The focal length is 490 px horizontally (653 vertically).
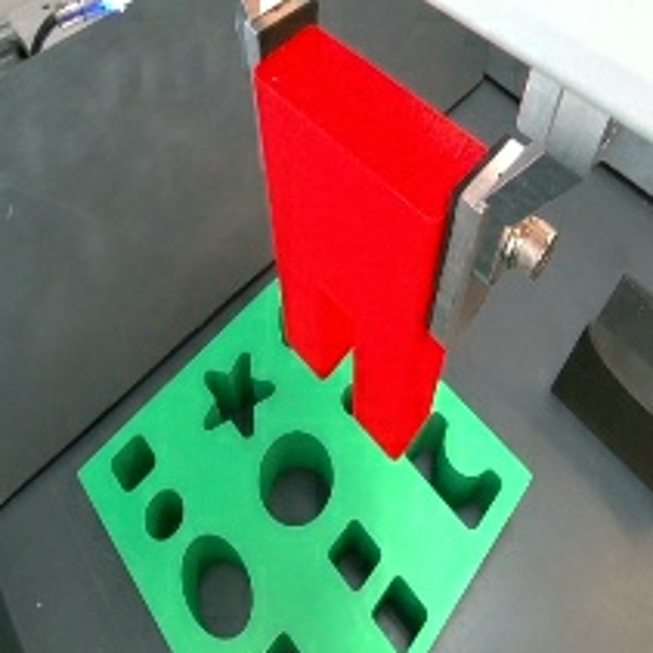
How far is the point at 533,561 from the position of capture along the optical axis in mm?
358

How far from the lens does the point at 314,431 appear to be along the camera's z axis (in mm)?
352

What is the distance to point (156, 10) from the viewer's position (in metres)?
0.387

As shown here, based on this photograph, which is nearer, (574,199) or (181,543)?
(181,543)

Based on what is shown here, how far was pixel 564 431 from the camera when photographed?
0.403 meters

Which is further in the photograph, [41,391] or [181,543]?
[41,391]

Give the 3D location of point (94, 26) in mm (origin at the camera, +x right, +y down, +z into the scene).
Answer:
(-177, -172, 366)

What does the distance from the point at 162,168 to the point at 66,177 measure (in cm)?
7.5

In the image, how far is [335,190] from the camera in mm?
134

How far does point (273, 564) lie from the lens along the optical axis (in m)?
0.312

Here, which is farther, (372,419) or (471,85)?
(471,85)

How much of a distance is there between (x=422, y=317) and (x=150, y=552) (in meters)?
0.255

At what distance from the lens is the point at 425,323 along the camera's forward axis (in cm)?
14.1

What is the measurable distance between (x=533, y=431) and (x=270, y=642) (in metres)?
0.248

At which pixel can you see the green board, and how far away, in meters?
[174, 543], 0.319 meters

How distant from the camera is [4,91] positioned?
34.0cm

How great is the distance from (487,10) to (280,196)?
0.307ft

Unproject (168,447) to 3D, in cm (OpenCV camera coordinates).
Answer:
(-11.3, 6.5, 34.8)
